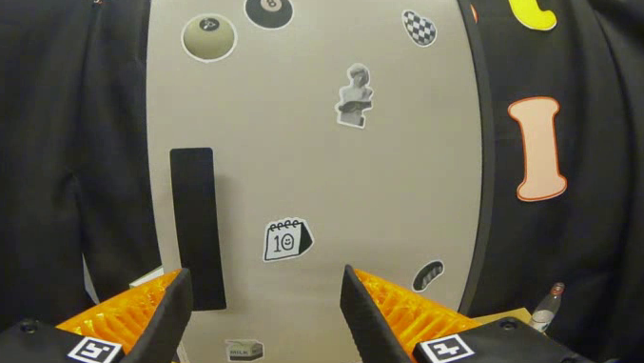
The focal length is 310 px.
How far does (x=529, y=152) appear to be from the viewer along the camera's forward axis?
69.6 cm

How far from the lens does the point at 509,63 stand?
26.80 inches

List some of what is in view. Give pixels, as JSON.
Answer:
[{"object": "black vertical handle", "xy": [197, 228]}, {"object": "small bottle", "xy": [546, 307]}]

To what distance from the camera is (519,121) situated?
0.69 m

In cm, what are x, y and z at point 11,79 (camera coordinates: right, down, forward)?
(-92.3, -33.0, 53.3)

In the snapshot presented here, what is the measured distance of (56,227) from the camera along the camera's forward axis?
0.69 meters

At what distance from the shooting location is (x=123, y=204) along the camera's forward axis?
79.9cm

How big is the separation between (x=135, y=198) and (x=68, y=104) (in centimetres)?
43.6

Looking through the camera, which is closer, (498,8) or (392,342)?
(392,342)

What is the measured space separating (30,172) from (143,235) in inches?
16.69

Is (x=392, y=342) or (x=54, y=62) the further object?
(x=54, y=62)

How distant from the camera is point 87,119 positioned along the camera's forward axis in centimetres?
77.6

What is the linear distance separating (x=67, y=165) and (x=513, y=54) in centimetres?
137.9

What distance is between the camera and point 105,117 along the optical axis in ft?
2.55

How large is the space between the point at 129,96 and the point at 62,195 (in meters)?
0.43

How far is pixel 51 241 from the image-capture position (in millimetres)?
663

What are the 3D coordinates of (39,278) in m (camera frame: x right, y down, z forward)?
(-0.815, 0.376, 0.602)
